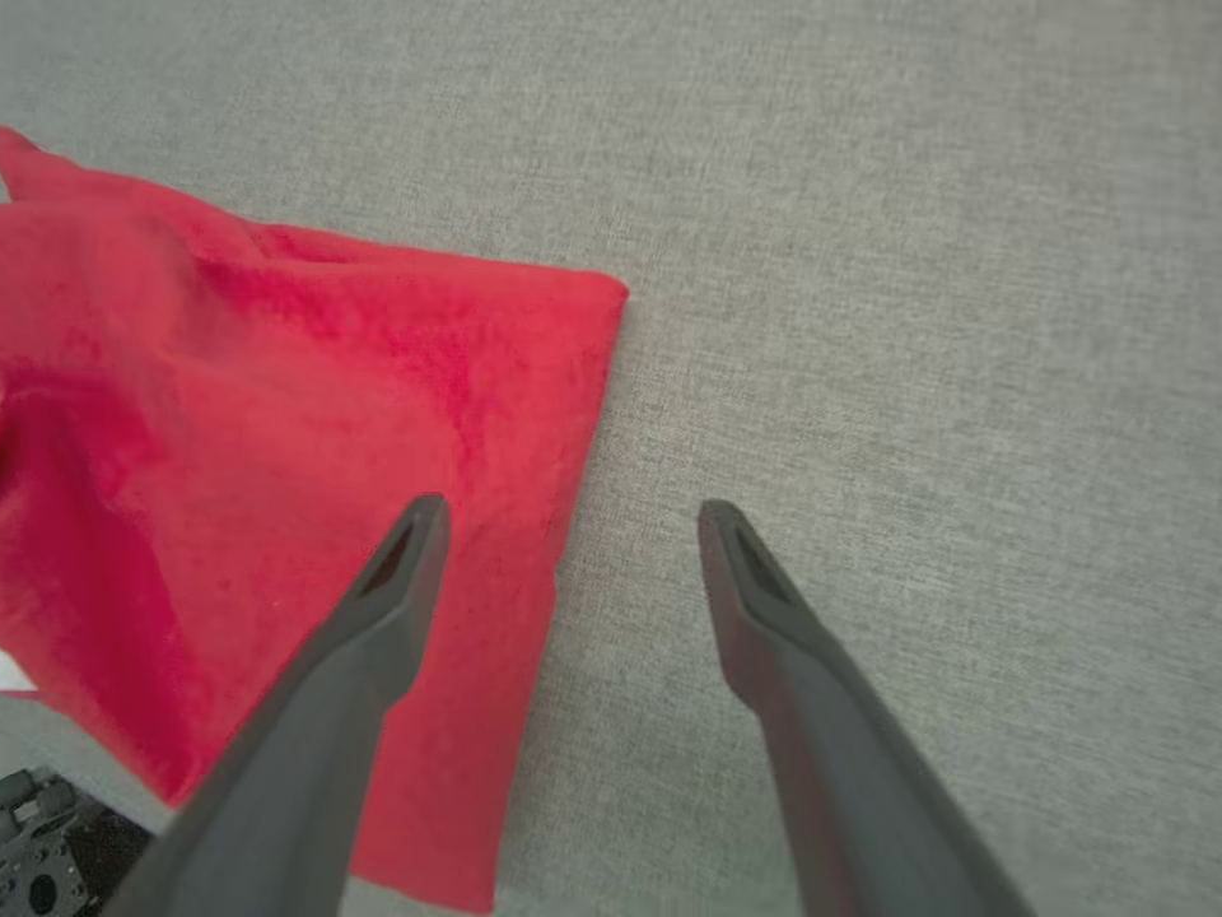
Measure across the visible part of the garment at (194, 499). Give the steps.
Real size ≈ 15.0 cm
Edges: (130, 765), (262, 224)
Size in pixels = √((262 - 130)² + (765 - 224)²) = 557 px
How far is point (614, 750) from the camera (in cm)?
15.2
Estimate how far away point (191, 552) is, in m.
0.152
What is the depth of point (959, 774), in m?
0.133
